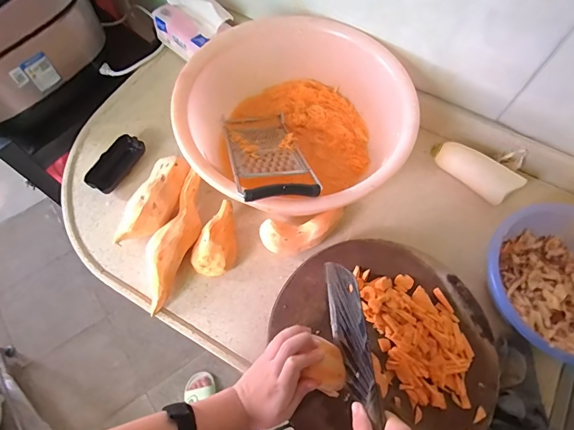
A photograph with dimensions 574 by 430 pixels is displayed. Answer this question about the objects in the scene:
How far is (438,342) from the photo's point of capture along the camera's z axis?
0.49 meters

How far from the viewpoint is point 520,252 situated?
23.36 inches

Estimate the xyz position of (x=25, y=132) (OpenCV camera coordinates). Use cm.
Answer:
(-48.2, -15.3, 68.8)

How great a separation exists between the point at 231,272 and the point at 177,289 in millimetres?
84

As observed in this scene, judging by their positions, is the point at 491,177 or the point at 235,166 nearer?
the point at 235,166

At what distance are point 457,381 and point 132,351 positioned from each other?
1119mm

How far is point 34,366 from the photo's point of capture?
4.260 ft

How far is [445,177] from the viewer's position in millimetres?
666

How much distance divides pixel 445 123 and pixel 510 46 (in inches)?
6.34

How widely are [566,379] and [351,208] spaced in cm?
38.9

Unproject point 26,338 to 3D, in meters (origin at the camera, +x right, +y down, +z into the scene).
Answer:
(-0.955, 0.451, 1.368)

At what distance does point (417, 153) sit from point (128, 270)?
536mm

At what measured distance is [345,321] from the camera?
0.46m

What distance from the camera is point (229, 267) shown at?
564 mm

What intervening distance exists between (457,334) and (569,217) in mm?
265

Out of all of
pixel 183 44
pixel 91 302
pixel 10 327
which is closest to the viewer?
pixel 183 44

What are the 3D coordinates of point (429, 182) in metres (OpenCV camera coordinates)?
(0.253, -0.058, 0.663)

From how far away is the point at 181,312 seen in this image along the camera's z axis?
55.4cm

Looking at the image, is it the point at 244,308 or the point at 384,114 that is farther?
the point at 384,114

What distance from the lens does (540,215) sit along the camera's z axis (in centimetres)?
55.8

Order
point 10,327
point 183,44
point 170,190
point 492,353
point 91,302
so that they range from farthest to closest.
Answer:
point 10,327 > point 91,302 > point 183,44 > point 170,190 > point 492,353

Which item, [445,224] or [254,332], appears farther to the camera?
[445,224]

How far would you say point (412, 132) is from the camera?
0.53 metres
